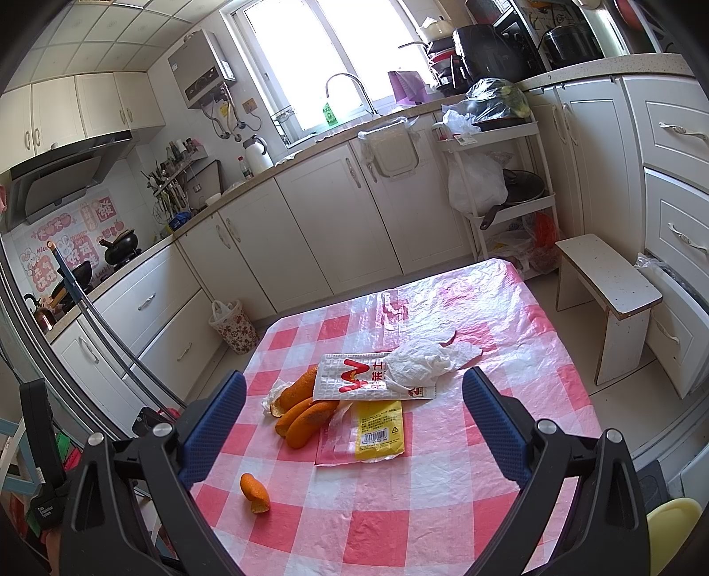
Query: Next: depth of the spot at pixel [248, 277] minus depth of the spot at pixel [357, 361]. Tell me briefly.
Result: I'd say 105.7 cm.
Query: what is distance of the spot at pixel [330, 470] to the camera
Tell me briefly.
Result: Depth: 24.5 cm.
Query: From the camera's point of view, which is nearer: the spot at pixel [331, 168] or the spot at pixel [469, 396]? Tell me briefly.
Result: That's the spot at pixel [469, 396].
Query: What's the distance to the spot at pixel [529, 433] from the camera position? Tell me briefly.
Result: I'd say 6.0 cm.
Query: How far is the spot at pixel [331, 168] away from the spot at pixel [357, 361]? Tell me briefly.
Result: That's roughly 95.2 cm.
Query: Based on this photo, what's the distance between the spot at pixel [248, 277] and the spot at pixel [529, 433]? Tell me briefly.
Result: roughly 147.8 cm
